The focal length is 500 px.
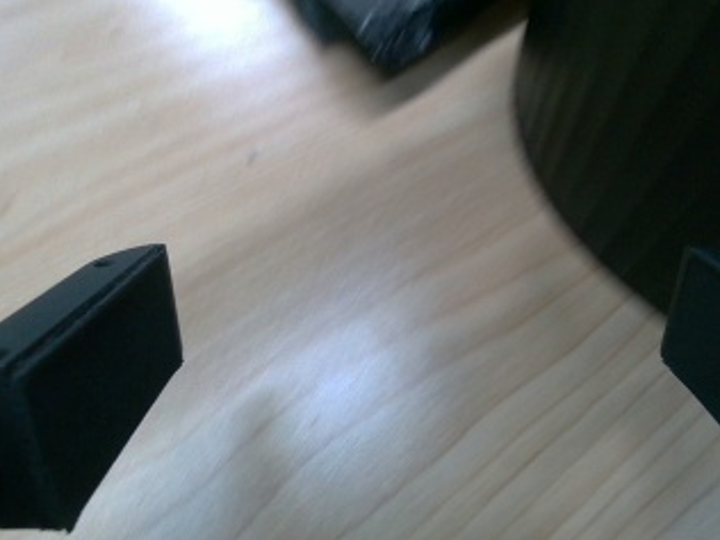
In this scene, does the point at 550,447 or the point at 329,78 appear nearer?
the point at 550,447

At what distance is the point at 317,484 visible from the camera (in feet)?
0.40

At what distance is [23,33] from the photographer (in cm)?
20.5

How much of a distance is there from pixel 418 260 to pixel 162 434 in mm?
83

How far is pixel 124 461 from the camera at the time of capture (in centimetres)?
12.6

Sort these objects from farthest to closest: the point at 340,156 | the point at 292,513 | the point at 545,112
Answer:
the point at 340,156 > the point at 545,112 > the point at 292,513

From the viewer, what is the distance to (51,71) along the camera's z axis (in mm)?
193

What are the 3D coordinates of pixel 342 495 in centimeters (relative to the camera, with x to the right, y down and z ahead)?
(-0.4, 5.5, 12.0)

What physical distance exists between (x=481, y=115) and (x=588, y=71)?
0.06m

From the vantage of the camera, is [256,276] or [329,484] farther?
[256,276]

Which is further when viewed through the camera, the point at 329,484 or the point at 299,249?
the point at 299,249

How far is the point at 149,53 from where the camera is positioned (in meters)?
0.20

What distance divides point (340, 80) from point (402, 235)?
2.78 inches

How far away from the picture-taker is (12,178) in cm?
16.9

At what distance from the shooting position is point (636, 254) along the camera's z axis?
123 mm

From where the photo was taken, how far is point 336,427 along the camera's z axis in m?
0.13

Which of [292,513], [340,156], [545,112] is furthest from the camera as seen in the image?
[340,156]

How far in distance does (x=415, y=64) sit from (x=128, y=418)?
160mm

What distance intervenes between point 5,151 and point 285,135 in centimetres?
9.6

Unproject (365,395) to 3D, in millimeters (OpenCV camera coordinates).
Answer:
(2, 33, 130)

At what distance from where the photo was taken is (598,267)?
0.14 metres

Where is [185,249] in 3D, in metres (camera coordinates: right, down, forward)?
(-0.053, -0.006, 0.153)
